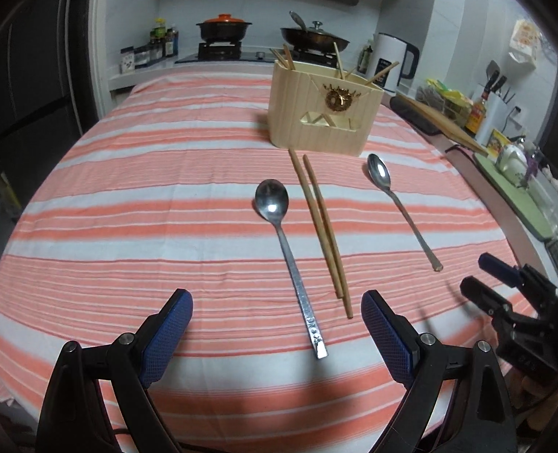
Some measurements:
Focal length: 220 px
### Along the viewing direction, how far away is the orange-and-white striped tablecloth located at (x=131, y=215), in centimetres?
20.6 centimetres

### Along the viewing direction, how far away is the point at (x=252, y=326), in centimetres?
15.5 centimetres

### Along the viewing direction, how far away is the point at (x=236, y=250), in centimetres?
19.9 centimetres

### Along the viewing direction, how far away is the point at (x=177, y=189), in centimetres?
24.1 centimetres

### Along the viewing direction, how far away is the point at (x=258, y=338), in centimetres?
14.9 centimetres

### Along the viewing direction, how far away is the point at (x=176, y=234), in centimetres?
19.9 centimetres

